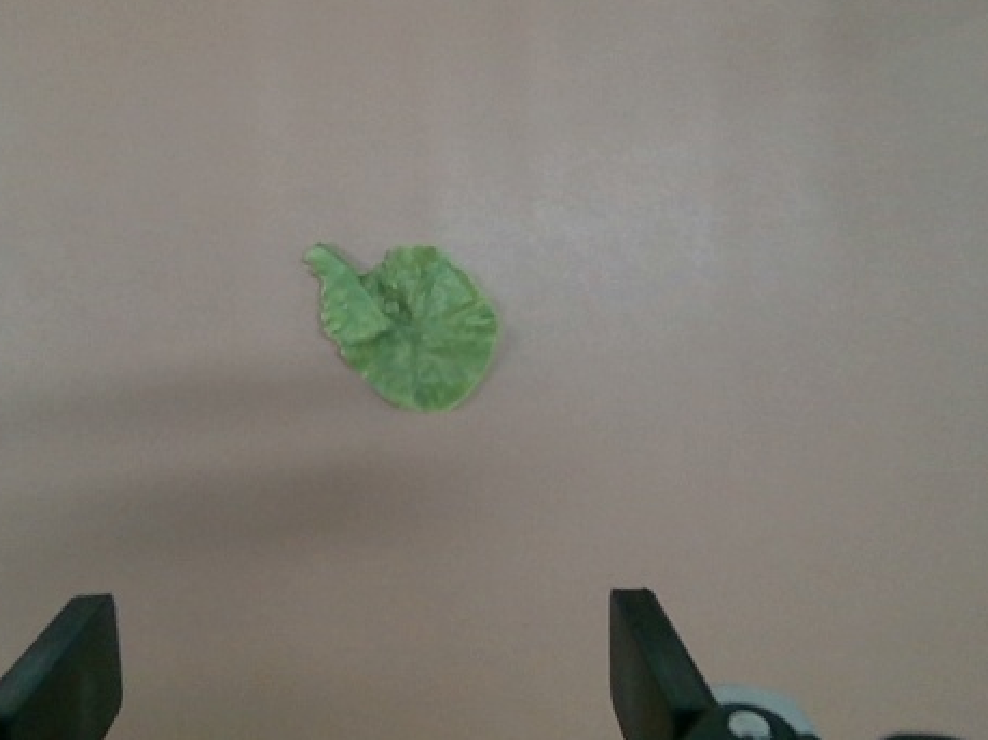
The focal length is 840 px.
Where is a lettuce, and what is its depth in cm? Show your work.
Pixel: (410, 324)
Endpoints: (348, 364), (451, 261)
Apparent size = √((451 − 348)² + (364 − 261)²) = 146 px
Actual size ≈ 10.0 cm
Depth = focal length × actual size / apparent size = 840 × 10.0 / 146 = 57.5 cm
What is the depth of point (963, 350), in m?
0.57
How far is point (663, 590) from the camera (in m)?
0.57
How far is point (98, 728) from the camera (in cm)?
14.0
